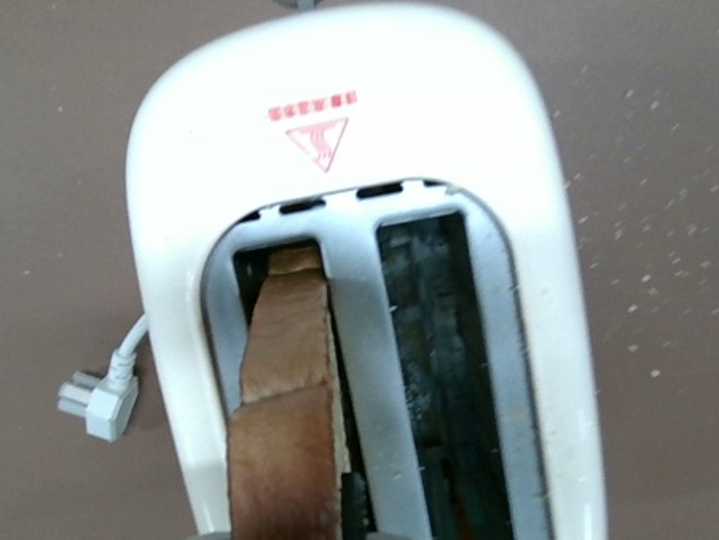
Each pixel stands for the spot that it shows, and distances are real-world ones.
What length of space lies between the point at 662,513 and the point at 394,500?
24.5cm

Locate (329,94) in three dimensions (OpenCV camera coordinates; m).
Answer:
(-0.008, -0.047, 0.165)

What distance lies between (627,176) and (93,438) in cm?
33.0

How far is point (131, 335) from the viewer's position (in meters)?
0.332

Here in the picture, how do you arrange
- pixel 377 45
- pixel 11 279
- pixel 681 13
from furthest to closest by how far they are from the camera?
1. pixel 11 279
2. pixel 681 13
3. pixel 377 45

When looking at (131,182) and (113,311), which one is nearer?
(131,182)

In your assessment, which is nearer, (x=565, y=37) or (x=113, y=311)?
(x=565, y=37)

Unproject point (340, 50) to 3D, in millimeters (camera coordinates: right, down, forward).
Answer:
(-5, -59, 166)

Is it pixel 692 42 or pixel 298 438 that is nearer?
pixel 298 438

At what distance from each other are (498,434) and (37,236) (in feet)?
0.893

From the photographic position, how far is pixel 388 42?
167 millimetres

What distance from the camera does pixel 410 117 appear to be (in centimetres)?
16.6

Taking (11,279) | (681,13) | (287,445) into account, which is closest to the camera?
(287,445)

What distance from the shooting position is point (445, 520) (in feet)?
0.637

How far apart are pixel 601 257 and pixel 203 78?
24.5cm

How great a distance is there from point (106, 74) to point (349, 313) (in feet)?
0.735

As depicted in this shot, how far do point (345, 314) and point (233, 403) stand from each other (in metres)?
0.042

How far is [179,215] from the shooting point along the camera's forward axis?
0.169m

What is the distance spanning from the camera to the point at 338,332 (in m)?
0.181

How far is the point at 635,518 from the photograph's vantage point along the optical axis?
35.7 cm

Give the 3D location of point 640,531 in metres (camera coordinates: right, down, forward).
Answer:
(0.163, 0.152, 0.358)

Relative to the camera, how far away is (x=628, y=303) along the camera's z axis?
0.337 meters

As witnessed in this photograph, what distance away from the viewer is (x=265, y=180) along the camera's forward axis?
0.168 metres
